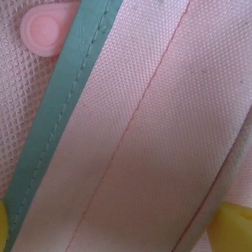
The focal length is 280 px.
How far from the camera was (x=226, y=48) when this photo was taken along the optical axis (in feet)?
0.280

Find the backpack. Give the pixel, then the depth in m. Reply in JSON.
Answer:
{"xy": [162, 118], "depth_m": 0.089}

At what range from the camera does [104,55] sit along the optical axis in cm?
7.9

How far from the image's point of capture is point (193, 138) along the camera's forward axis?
92 millimetres

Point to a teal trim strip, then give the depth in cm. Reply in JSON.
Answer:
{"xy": [70, 97], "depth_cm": 8.0}

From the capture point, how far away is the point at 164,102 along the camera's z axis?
88 millimetres

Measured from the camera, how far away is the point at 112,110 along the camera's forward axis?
85 millimetres

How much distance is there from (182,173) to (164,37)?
0.143 feet

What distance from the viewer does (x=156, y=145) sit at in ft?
0.299

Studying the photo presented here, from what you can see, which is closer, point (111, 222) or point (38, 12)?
point (38, 12)

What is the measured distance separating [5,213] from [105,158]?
38 millimetres

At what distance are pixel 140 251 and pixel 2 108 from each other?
6.7 centimetres

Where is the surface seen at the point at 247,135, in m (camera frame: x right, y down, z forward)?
(0.038, 0.003, 0.092)

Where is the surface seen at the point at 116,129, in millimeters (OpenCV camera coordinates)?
(-3, 1, 87)

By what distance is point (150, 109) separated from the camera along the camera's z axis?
0.288ft

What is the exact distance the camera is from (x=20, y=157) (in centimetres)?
8.3

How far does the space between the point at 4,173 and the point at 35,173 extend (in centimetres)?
1.1
